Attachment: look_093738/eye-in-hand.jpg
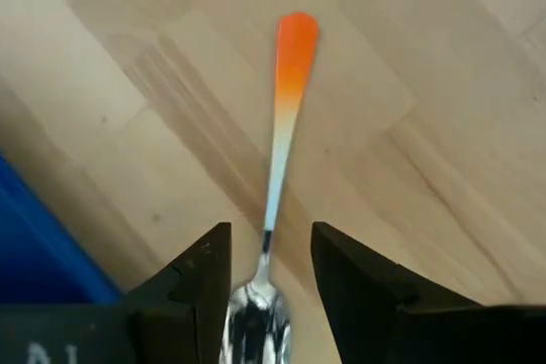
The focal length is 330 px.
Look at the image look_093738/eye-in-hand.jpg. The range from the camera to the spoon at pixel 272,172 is 14.6 cm.
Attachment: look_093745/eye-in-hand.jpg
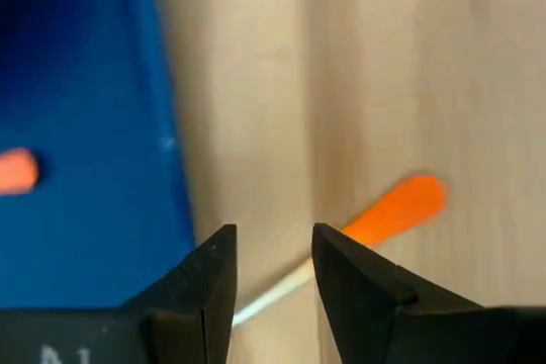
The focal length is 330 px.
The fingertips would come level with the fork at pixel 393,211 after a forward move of 4.1 cm.
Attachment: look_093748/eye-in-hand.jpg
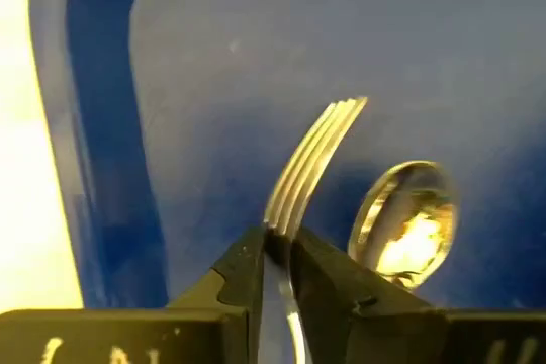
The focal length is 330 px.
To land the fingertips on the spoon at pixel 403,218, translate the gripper 3.8 cm to the right, 1.2 cm up and 0.8 cm back.
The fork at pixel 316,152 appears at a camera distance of 11.0 cm.
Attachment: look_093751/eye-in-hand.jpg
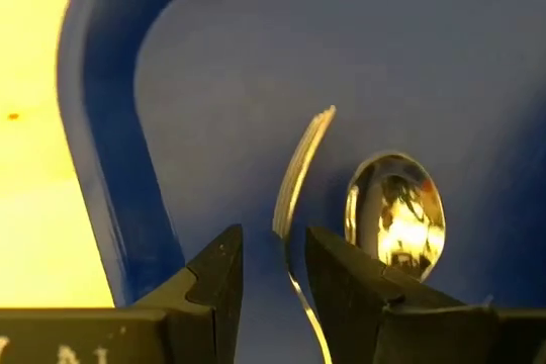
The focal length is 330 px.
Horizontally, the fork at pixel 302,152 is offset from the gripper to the right.
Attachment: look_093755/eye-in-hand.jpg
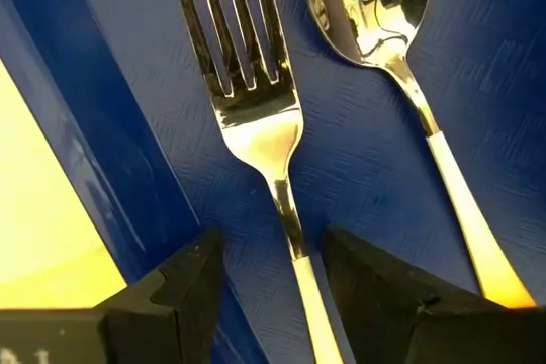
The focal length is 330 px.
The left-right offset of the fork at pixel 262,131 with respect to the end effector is 0.5 cm to the left.
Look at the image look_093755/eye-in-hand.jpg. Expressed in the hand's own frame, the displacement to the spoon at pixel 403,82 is 3.8 cm to the right, 5.1 cm up and 0.6 cm forward.
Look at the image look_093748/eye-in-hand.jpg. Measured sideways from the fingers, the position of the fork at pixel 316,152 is 1.4 cm to the right.
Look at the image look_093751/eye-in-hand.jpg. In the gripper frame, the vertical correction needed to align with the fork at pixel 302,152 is 2.3 cm up.
